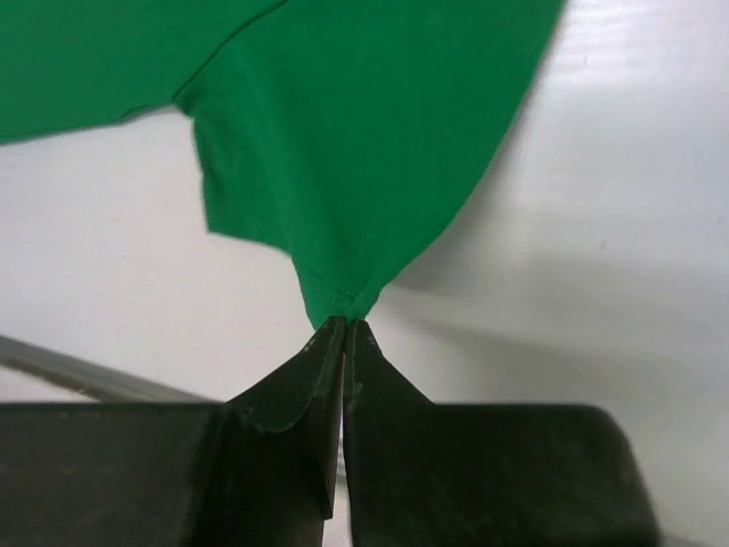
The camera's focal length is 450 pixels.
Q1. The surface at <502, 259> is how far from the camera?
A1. Somewhere near 0.206 metres.

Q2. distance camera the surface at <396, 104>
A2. The depth is 0.198 metres.

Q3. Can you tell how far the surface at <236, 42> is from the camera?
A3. Looks like 0.220 metres.

